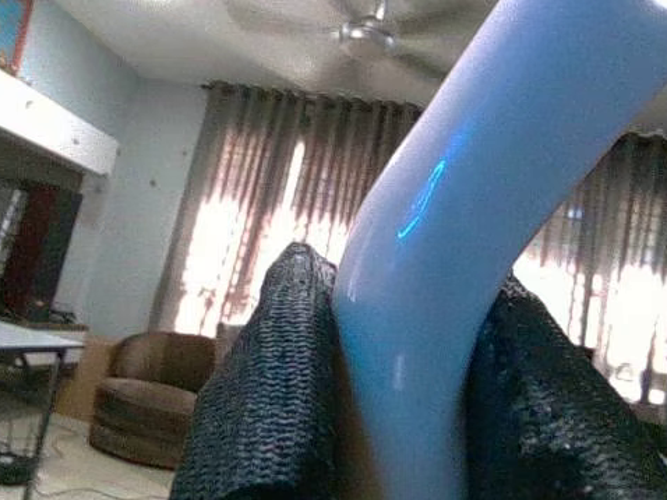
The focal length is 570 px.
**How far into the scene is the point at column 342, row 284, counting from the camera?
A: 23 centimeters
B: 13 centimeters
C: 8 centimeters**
C

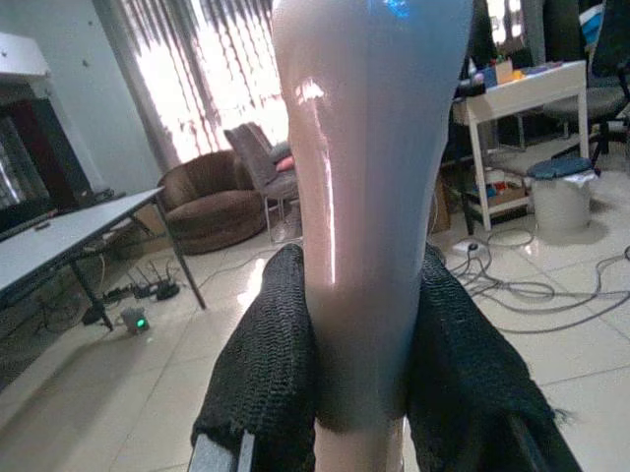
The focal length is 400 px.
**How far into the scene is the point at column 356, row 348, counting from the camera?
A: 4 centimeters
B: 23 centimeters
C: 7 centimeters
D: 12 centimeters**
C

